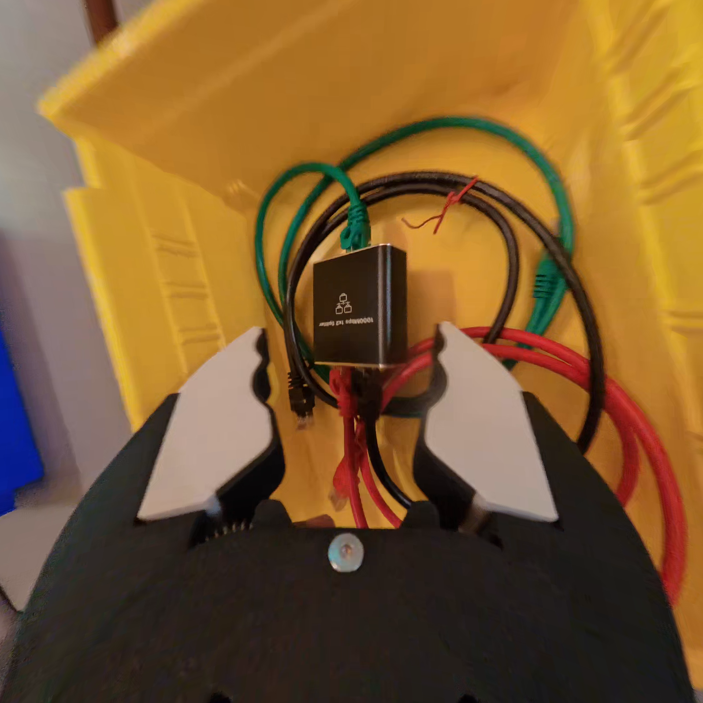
Quick one: the yellow bin seen at (228, 114) or the spot at (559, 527), which is farther out from the camera? In terms of distance to the camera, between the spot at (559, 527) and the yellow bin seen at (228, 114) the larger belongs to the yellow bin seen at (228, 114).
Depth of the spot at (232, 28) from the viewer? (Unit: meters) The spot at (232, 28) lies at roughly 0.105 metres from the camera.
The small black switch seen at (357, 304) is how far from the camera? (Unit: meters) The camera's distance to the small black switch seen at (357, 304) comes out to 0.145 metres.
Do you think the spot at (661, 594) or the spot at (138, 359) is closer to the camera? Of the spot at (661, 594) and the spot at (138, 359), nearest the camera position is the spot at (661, 594).
Estimate depth: the spot at (154, 456). (Unit: meters) The image puts the spot at (154, 456) at a depth of 0.071 metres.
Checking: how far is the spot at (677, 585) from my camera right now? (Unit: meters) Along the camera's viewing axis, the spot at (677, 585) is 0.106 metres out.
